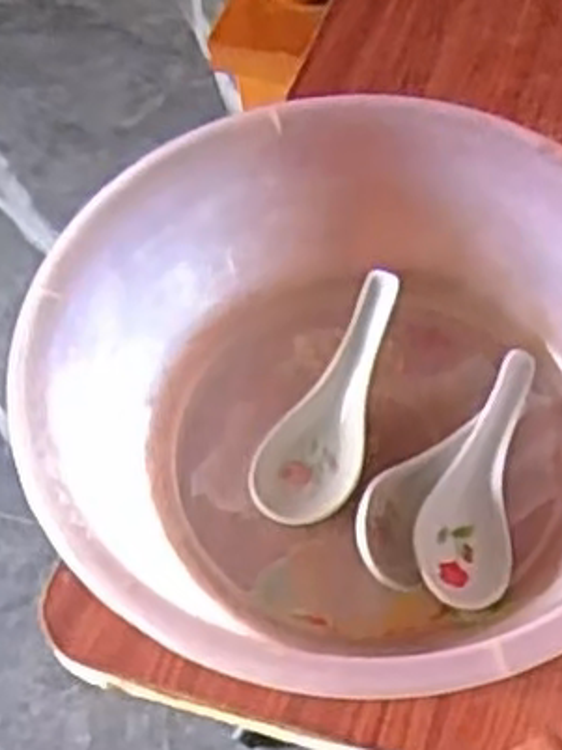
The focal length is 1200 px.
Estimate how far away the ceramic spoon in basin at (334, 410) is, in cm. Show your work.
Edge pixels: (399, 277), (254, 506)
Actual size across the line of sight ≈ 12.4 cm
Size in pixels = √((399 - 254)² + (506 - 277)²) = 271 px
Distance = focal length × actual size / size in pixels = 1200 × 12.4 / 271 = 54.9 cm
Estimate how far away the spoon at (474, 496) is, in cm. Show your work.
Edge pixels: (506, 354), (477, 611)
Actual size across the line of sight ≈ 11.6 cm
Size in pixels = √((506 - 477)² + (611 - 354)²) = 259 px
Distance = focal length × actual size / size in pixels = 1200 × 11.6 / 259 = 53.7 cm
